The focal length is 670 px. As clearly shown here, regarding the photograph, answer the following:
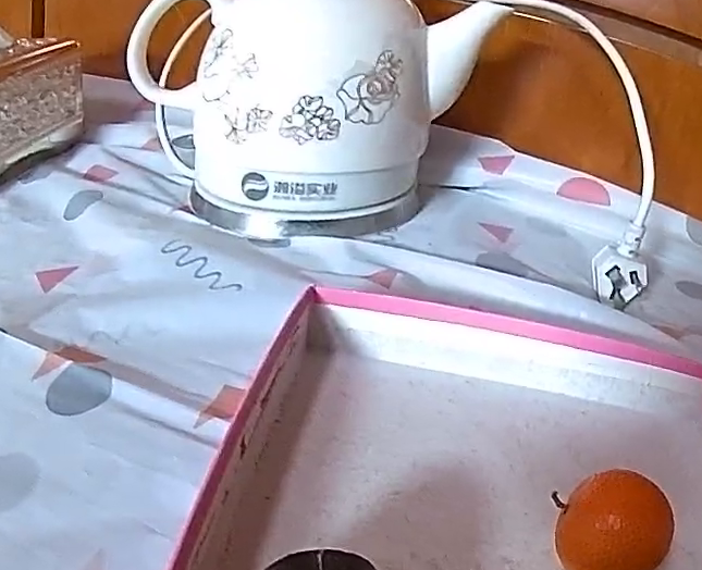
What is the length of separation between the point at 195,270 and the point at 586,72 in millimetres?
306

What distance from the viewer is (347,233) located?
15.80 inches

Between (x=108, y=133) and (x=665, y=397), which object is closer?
(x=665, y=397)

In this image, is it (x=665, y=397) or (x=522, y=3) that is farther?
(x=522, y=3)

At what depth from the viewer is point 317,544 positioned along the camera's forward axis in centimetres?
19.7

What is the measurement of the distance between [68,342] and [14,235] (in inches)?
6.01

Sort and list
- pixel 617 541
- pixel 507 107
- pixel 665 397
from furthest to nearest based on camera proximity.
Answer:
1. pixel 507 107
2. pixel 665 397
3. pixel 617 541

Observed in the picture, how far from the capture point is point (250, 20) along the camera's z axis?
36.3cm

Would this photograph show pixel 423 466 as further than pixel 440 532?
Yes

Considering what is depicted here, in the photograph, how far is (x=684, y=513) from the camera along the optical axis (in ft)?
0.717

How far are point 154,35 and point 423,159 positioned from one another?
0.305 m

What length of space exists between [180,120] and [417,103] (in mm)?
213

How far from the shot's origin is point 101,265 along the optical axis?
14.04 inches

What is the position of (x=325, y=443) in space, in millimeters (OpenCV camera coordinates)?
(-9, 57, 238)

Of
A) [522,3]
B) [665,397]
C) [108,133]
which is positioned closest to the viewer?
[665,397]

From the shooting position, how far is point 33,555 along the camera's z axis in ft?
0.624

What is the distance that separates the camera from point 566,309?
0.321 metres

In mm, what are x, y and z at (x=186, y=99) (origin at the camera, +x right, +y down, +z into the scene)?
(-104, -121, 405)

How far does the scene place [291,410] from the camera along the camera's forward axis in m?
0.253

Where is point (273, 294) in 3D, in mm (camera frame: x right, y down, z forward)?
(-36, 3, 312)

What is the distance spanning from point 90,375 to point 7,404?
39 mm

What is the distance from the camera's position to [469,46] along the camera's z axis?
38.8 centimetres

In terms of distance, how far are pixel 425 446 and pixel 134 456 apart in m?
0.108
